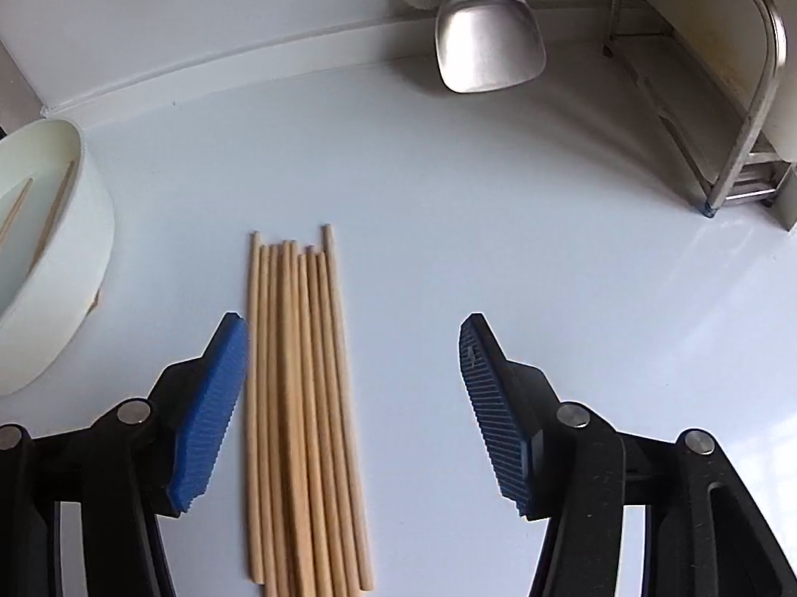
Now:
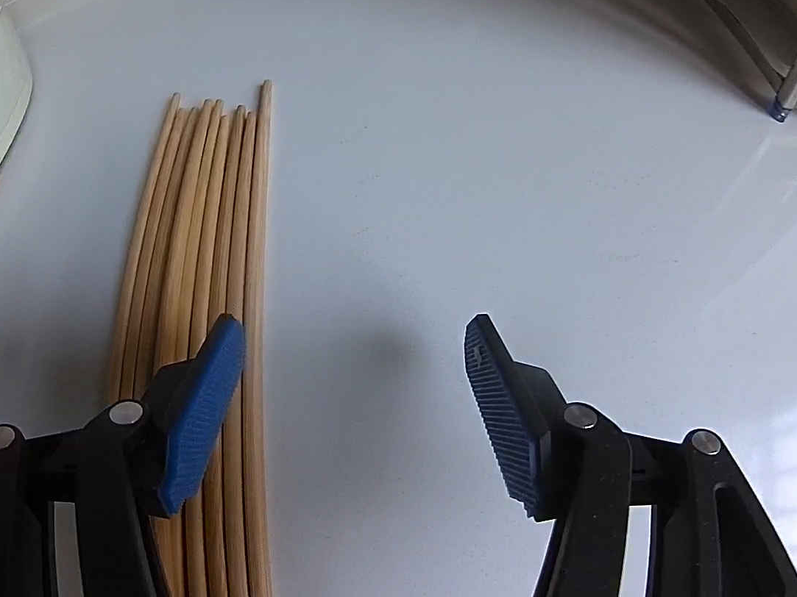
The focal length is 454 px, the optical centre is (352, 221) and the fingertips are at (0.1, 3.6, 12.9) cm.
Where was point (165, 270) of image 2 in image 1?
[280, 373]
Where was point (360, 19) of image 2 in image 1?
[389, 164]
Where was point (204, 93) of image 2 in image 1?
[277, 229]
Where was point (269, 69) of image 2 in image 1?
[324, 210]
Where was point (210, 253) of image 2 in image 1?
[310, 359]
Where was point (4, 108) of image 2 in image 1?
[102, 234]
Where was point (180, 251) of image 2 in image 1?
[289, 358]
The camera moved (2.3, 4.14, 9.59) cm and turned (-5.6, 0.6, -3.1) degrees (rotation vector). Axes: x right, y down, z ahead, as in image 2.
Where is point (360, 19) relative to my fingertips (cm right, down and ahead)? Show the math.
Match in image 1: (389, 164)
Lens distortion: too large to triangulate
Depth by eye ≈ 24.3 cm
Right of the camera ≈ 0.5 cm
Down from the camera ≈ -11.6 cm
Offset = (right, down, depth) − fingertips = (0.5, -11.6, 24.3) − (0.1, 3.6, 12.9) = (0.4, -15.2, 11.4) cm
Would the fingertips close on that exact spot? no
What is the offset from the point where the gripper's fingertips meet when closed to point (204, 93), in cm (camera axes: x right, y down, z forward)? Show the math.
Match in image 1: (277, 229)
Lens distortion: too large to triangulate
Depth by eye ≈ 23.0 cm
Right of the camera ≈ -8.1 cm
Down from the camera ≈ -7.0 cm
Offset = (right, down, depth) − fingertips = (-8.1, -7.0, 23.0) − (0.1, 3.6, 12.9) = (-8.2, -10.6, 10.1) cm
Would the fingertips close on that exact spot? no
